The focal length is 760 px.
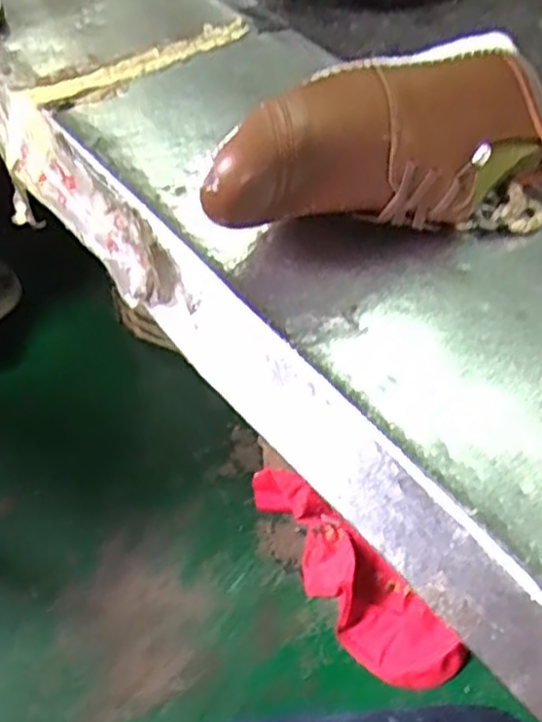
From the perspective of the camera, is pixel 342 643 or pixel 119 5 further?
pixel 342 643

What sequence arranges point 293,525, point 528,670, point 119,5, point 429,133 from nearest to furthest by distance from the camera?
point 528,670 → point 429,133 → point 119,5 → point 293,525

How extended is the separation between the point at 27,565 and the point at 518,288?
0.93 meters

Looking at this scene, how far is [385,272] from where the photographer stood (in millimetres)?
453

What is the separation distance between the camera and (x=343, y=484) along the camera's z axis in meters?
0.38

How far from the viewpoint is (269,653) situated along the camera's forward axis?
0.96 metres

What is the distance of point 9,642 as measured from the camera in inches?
38.61

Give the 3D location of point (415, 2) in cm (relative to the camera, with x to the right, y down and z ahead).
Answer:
(13.6, -33.2, 75.7)

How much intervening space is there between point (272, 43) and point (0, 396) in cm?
81.0

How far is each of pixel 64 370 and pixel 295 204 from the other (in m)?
0.91

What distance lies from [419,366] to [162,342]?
0.94 m

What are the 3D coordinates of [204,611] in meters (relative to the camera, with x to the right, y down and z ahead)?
(-0.088, 0.333, 0.979)

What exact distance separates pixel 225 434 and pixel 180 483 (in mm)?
103

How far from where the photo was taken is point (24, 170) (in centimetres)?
57.0

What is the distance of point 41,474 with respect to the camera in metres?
1.16

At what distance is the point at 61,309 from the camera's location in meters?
1.28

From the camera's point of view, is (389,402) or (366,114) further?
(366,114)

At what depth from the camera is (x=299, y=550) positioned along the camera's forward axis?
105.2 centimetres

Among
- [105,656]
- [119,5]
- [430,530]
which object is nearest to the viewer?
[430,530]

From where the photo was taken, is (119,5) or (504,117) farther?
(119,5)

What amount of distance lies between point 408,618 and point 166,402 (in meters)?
0.51

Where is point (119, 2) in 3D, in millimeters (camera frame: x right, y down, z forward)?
(-122, -285, 659)

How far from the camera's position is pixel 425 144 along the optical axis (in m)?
0.42
